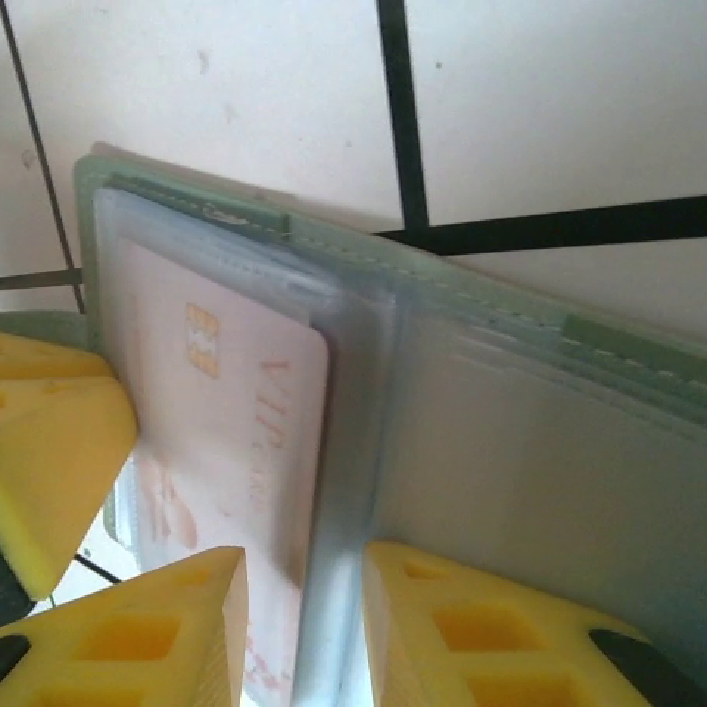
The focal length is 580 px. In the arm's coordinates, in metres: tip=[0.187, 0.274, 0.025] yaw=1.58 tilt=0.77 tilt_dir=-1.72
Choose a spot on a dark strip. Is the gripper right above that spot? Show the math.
Dark strip: at (28, 103)
Spot straight below the gripper: (319, 562)
Offset right in the picture ≈ -0.094 m
Offset up in the picture ≈ 0.076 m
Picture right, in the arm's axes = (cos(yaw), sin(yaw)) = (cos(1.58), sin(1.58)) = (-0.009, 1.000)
Picture up, in the arm's axes = (-sin(yaw), cos(yaw)) = (-1.000, -0.009)
Move = offset right · picture right + offset up · picture up = -0.094 · (-0.009, 1.000) + 0.076 · (-1.000, -0.009) = (-0.075, -0.095) m
Target = tip + move = (0.187, 0.274) + (-0.075, -0.095) = (0.112, 0.179) m
Distance to move = √((-0.075)² + (-0.095)²) = 0.121 m
Lined up (within 0.02 m)? 0.121 ≥ 0.02, so no
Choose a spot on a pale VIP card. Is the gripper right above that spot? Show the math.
Pale VIP card: at (227, 374)
Spot straight below the gripper: (319, 562)
Offset right in the picture ≈ -0.019 m
Offset up in the picture ≈ 0.028 m
Picture right, in the arm's axes = (cos(yaw), sin(yaw)) = (cos(1.58), sin(1.58)) = (-0.009, 1.000)
Picture up, in the arm's axes = (-sin(yaw), cos(yaw)) = (-1.000, -0.009)
Move = offset right · picture right + offset up · picture up = -0.019 · (-0.009, 1.000) + 0.028 · (-1.000, -0.009) = (-0.028, -0.019) m
Target = tip + move = (0.187, 0.274) + (-0.028, -0.019) = (0.159, 0.255) m
Distance to move = √((-0.028)² + (-0.019)²) = 0.034 m
Lined up (within 0.02 m)? 0.034 ≥ 0.02, so no
